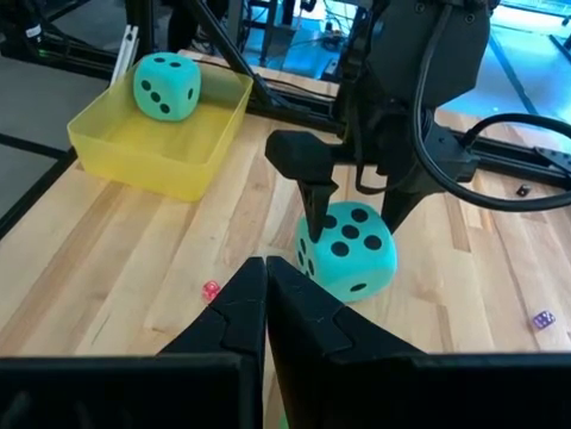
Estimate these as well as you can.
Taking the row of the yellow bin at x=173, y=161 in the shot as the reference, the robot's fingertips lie below it.
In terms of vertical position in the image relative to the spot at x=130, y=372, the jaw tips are further up.
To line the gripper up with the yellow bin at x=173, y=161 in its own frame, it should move 8 cm left and 5 cm down.
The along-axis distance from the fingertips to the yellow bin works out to 35 cm.
